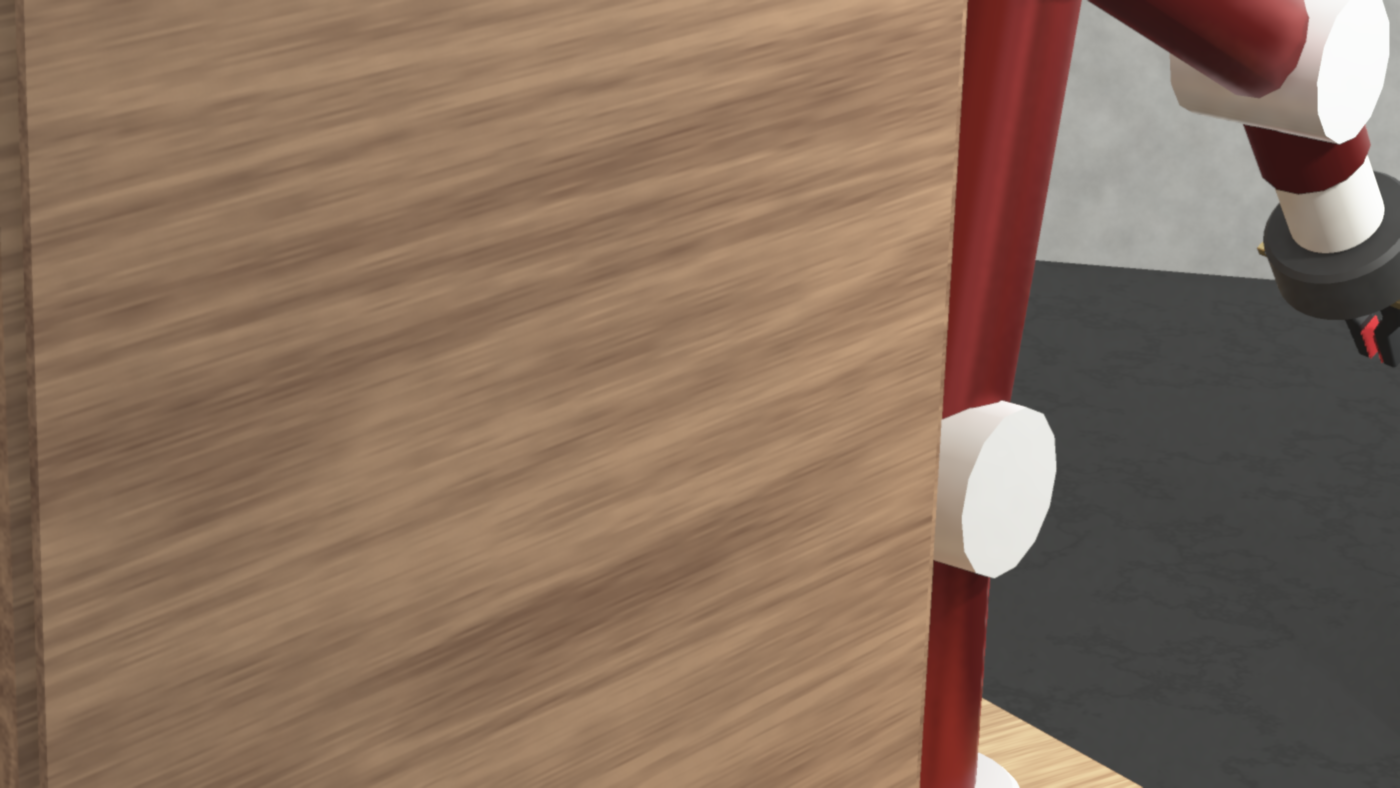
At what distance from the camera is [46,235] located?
943 millimetres

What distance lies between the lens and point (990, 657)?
132.52 inches

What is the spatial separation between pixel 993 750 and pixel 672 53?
60.3 centimetres

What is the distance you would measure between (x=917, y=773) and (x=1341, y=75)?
46.8 centimetres

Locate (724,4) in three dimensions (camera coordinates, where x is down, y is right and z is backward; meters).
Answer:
(-0.129, 0.008, -1.156)

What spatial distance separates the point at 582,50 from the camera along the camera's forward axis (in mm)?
1103

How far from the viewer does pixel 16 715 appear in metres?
0.98

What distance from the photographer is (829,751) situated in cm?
131.6

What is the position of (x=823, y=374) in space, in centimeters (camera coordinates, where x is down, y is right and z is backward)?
(-0.7, 4.4, -125.3)

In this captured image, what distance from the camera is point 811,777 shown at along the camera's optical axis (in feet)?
4.30

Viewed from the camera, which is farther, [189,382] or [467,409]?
[467,409]

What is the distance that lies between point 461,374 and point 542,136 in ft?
0.26

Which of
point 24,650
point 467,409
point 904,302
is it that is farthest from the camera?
point 904,302

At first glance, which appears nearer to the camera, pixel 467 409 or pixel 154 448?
pixel 154 448

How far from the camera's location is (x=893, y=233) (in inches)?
49.90

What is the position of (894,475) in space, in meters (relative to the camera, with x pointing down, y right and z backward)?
(0.031, 0.073, -1.306)

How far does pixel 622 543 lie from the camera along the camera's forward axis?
118.2cm

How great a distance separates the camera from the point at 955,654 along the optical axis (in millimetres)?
1492

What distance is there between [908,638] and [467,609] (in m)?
0.27

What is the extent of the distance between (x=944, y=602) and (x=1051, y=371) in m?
2.72

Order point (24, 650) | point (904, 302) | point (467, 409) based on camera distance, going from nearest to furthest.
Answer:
point (24, 650), point (467, 409), point (904, 302)

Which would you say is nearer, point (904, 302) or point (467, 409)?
point (467, 409)

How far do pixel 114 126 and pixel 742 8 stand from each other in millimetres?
279
